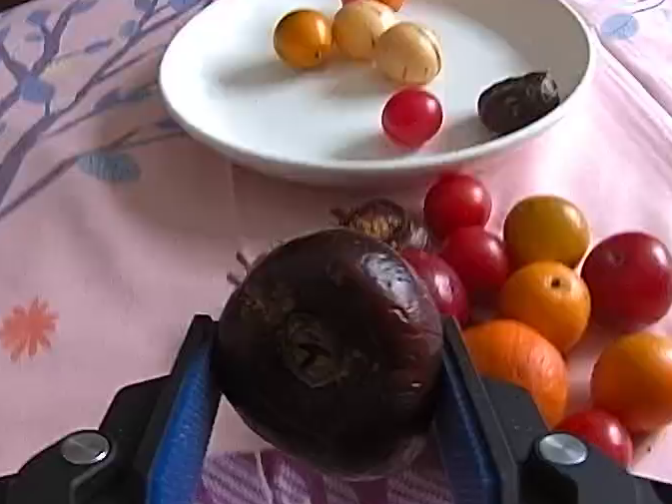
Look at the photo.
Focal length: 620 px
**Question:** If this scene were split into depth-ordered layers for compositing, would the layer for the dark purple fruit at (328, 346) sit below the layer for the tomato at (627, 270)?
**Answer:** No

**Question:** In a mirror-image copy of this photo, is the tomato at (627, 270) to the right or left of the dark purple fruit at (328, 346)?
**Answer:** Left

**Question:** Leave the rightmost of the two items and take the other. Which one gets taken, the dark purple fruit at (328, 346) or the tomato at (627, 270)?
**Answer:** The dark purple fruit

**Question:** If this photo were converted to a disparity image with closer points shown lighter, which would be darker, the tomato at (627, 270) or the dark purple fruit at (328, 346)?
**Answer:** The tomato

